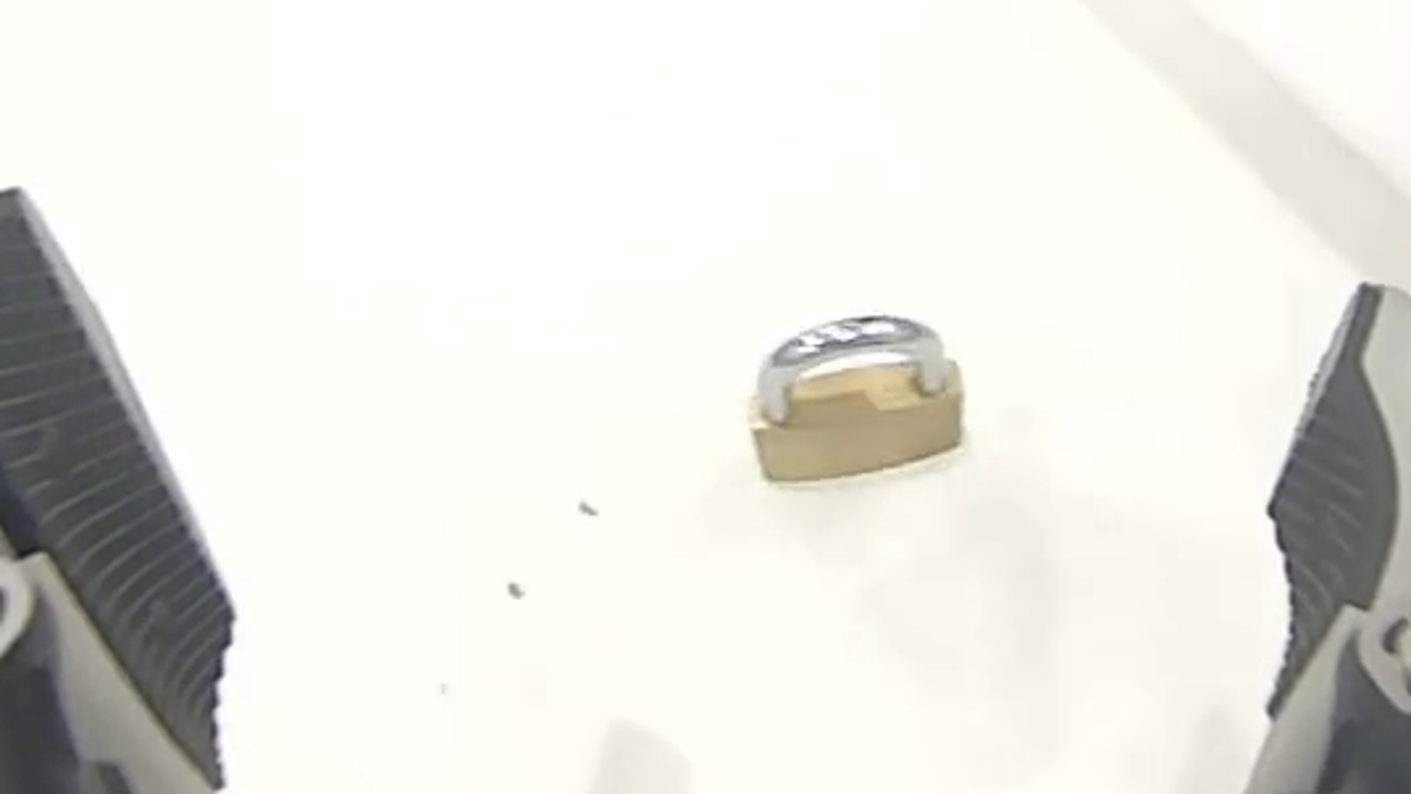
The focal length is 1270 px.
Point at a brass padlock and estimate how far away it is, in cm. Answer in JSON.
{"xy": [855, 406], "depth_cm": 24.6}
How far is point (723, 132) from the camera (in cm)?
32.9
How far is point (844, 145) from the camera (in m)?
0.323
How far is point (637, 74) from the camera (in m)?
0.341
